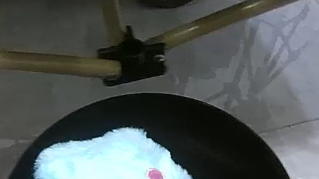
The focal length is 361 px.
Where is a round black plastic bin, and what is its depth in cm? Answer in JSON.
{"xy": [264, 166], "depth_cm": 26.1}
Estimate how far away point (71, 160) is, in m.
0.153
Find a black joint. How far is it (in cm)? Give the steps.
Location: (132, 56)
Edge pixels: (105, 59), (164, 46)
Apparent size = √((164 - 105)² + (59 - 46)²) = 60 px
Actual size ≈ 4.3 cm
Distance = focal length · actual size / apparent size = 361 · 4.3 / 60 = 25.9 cm
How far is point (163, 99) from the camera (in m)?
0.285
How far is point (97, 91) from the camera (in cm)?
64.2
